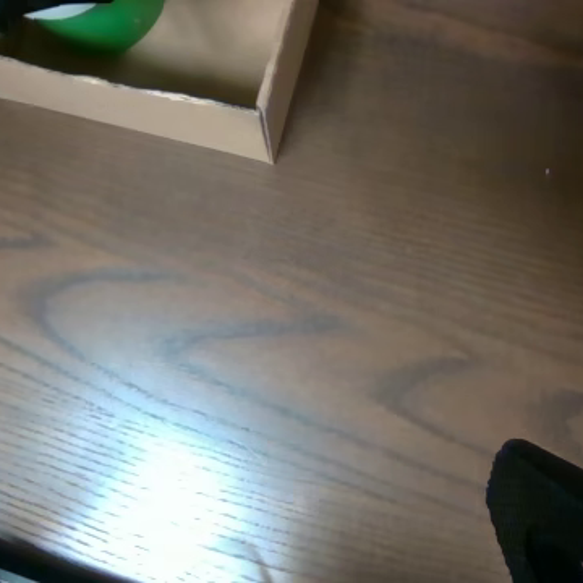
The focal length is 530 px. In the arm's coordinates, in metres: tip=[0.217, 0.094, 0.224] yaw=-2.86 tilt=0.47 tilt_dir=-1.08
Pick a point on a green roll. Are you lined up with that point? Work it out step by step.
Green roll: pixel (99, 26)
Spot straight below the gripper: (279, 358)
Offset right in the image ≈ -0.101 m
Offset up in the image ≈ 0.193 m
Image right, in the arm's axes = (cos(yaw), sin(yaw)) = (cos(-2.86), sin(-2.86)) = (-0.961, -0.278)
Image up, in the arm's axes = (-sin(yaw), cos(yaw)) = (0.278, -0.961)
Move = offset right × image right + offset up × image up = -0.101 × (-0.961, -0.278) + 0.193 × (0.278, -0.961) = (0.151, -0.157) m
Goal = tip + move = (0.217, 0.094) + (0.151, -0.157) = (0.368, -0.063) m
Length of the move = √(0.151² + (-0.157)²) = 0.218 m
Lined up (within 0.02 m)? 0.218 ≥ 0.02, so no
